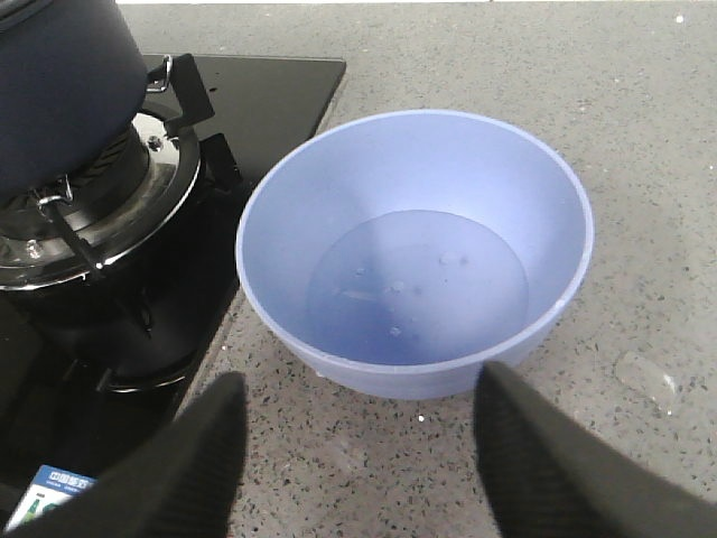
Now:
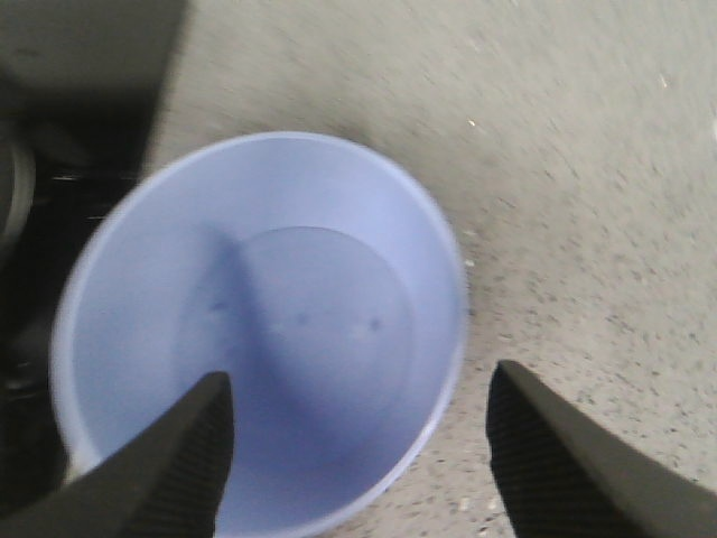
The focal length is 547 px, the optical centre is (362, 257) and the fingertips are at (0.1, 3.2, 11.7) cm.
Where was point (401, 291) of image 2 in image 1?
[518, 266]
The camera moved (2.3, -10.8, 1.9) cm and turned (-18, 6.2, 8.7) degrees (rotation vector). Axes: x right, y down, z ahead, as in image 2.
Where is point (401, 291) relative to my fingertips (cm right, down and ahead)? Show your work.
Match in image 1: (518, 266)
Lens distortion: small
With the camera's turn undone = (518, 266) rotated by (18, -6.2, -8.7) degrees = (448, 71)
Disparity in y = 71 - 291 = -220 px
Pixels from centre = 71 - 257 = -186 px
Depth = (focal length × move down - pixels from centre × move ahead) / disparity = (547 × (-10.8) - (-186) × 1.9) / (-220) = (-5907.6 - (-353.4)) / (-220) = -5554.2 / (-220) = 25.2 cm
Right of the camera = (x - centre x) × depth / focal length = (401 - 362) × 25.2 / 547 = 1.8 cm
Down from the camera = (y - centre y) × depth / focal length = (291 - 257) × 25.2 / 547 = 1.6 cm
From the fingertips = (right, down, depth) - fingertips = (1.8, 1.6, 25.2) - (0.1, 3.2, 11.7) = (1.7, -1.6, 13.5) cm
Is that point where the fingertips would close? no
